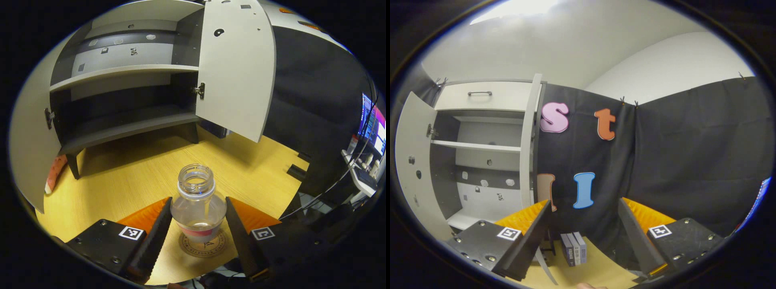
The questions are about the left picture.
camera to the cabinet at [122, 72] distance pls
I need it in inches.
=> 10 in
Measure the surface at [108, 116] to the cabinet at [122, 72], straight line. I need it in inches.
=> 9 in
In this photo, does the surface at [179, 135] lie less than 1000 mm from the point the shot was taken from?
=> yes
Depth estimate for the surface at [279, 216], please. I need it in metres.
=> 0.19 m
